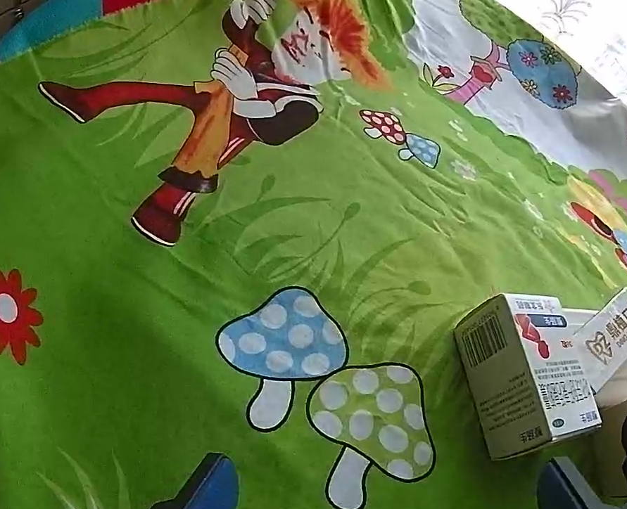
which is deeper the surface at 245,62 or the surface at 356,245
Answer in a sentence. Of the surface at 245,62 and the surface at 356,245, the camera is farther from the surface at 245,62.
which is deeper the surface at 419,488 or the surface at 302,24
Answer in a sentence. Of the surface at 419,488 and the surface at 302,24, the camera is farther from the surface at 302,24.
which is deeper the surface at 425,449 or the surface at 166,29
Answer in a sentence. Of the surface at 425,449 and the surface at 166,29, the camera is farther from the surface at 166,29.
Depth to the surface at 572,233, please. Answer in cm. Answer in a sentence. The distance between the camera and the surface at 572,233 comes out to 30.3 cm.
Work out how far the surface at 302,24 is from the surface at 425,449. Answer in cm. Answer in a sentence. The surface at 425,449 lies at a distance from the surface at 302,24 of about 28.9 cm.
